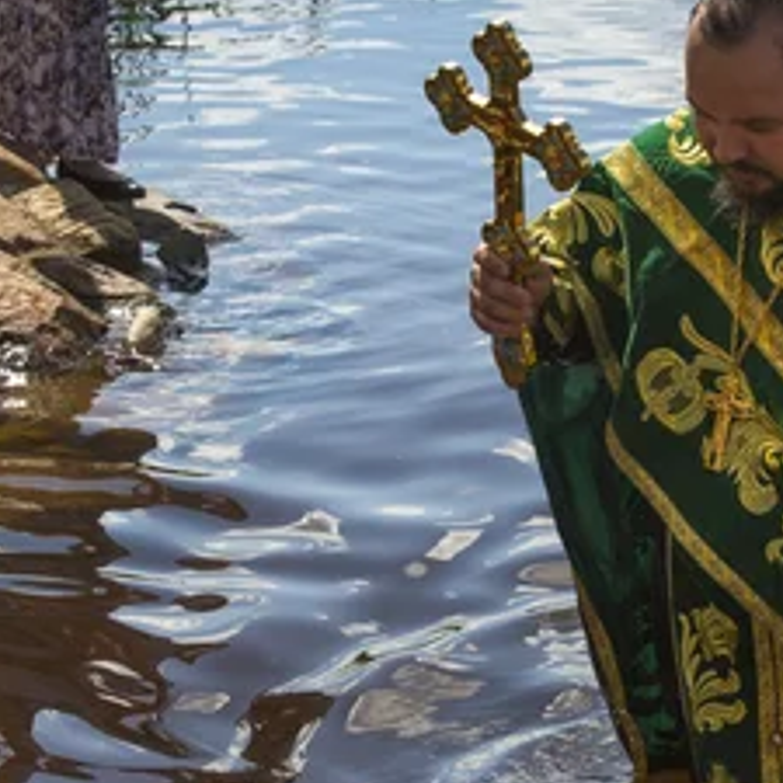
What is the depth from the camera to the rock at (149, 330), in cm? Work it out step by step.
Opposite edges: (149, 302), (149, 359)
True span across the line of sight ≈ 14.8 cm
Apparent span = 359 - 302 = 57 px
Focal length ≈ 3260 px
Distance from the camera = focal length × true span / apparent span = 3260 × 14.8 / 57 = 846.5 cm
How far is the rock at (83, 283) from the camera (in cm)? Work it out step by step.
Opposite edges: (26, 256), (141, 303)
True span across the line of sight ≈ 33.6 cm
Apparent span = √((141 - 26)² + (303 - 256)²) = 124 px
Distance from the camera = focal length × true span / apparent span = 3260 × 33.6 / 124 = 883.4 cm
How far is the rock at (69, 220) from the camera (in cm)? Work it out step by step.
Opposite edges: (26, 190), (139, 267)
True span across the line of sight ≈ 38.7 cm
Apparent span = √((139 - 26)² + (267 - 190)²) = 137 px
Distance from the camera = focal length × true span / apparent span = 3260 × 38.7 / 137 = 920.9 cm
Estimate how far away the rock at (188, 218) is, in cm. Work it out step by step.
Opposite edges: (131, 220), (234, 231)
True span across the line of sight ≈ 30.7 cm
Apparent span = √((234 - 131)² + (231 - 220)²) = 104 px
Distance from the camera = focal length × true span / apparent span = 3260 × 30.7 / 104 = 962.3 cm
